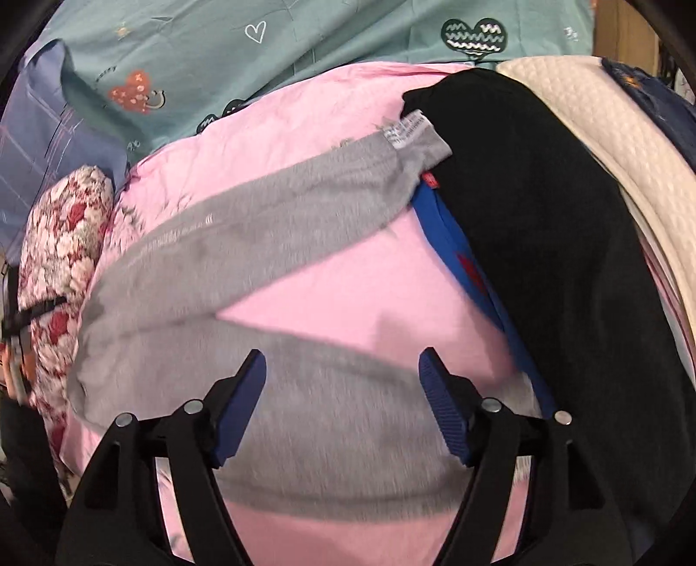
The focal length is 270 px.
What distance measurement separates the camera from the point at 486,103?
0.761 feet

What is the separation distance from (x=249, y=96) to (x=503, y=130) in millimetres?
469

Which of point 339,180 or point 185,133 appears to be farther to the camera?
point 185,133

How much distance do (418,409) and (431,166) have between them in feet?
0.796

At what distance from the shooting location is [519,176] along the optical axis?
21.6 centimetres

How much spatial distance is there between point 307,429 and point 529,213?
288 millimetres

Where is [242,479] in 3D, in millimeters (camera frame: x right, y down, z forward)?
(-98, 188, 195)

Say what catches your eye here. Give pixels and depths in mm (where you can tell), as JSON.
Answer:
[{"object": "white label", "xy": [406, 128], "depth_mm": 272}, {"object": "pink sheet", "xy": [348, 296], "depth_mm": 264}, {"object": "cream quilted cover", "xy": [609, 143]}, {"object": "teal printed sheet", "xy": [304, 38]}, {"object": "black garment", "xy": [543, 217], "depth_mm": 199}]

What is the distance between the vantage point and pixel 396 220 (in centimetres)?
28.6

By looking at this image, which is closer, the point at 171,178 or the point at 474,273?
the point at 474,273

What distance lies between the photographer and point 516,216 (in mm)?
212

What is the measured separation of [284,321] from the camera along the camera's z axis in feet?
0.884

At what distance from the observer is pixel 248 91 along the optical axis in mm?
412

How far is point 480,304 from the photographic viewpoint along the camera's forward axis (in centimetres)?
22.3

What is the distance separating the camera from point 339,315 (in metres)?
0.258

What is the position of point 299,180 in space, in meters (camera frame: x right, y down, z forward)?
(-0.054, -0.126, 0.304)

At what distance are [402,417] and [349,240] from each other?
0.614 ft

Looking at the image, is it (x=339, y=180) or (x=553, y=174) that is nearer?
(x=553, y=174)
